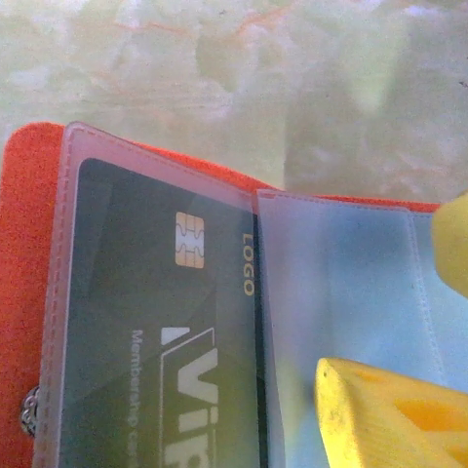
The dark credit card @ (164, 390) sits 0.029 metres from the gripper's fingertips.
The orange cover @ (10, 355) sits 0.048 metres from the gripper's fingertips.
